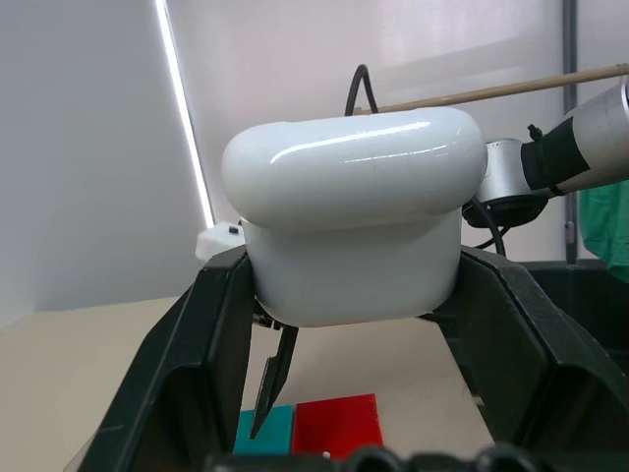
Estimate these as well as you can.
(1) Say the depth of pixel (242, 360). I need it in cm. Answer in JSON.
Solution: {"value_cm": 8.0}
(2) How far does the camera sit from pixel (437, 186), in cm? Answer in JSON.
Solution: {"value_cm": 7.1}
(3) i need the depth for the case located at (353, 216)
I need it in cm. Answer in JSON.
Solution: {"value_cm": 7.5}
